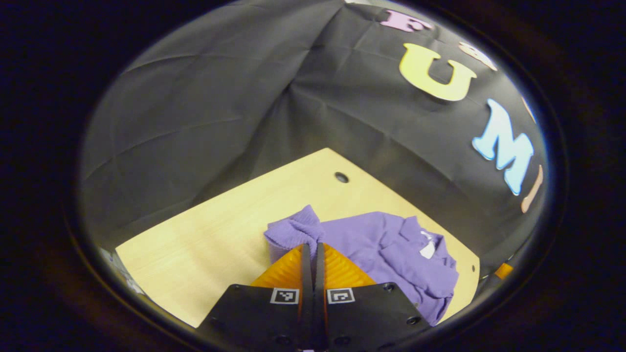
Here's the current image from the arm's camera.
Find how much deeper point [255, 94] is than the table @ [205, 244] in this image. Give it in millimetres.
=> 459 mm
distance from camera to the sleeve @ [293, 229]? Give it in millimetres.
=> 172 mm
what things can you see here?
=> there's a purple garment, a light wooden table, a black cloth backdrop, some colourful letters and a gripper with orange fingers.
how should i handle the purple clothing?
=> pinch the fabric gently and lift it slowly so it doesn't bunch up or snag.
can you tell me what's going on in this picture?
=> a gripper is reaching down to a purple piece of clothing on a wooden table in front of a dark backdrop.
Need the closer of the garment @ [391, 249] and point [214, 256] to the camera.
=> Point [214, 256]
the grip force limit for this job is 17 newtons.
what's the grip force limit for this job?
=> 17 newtons
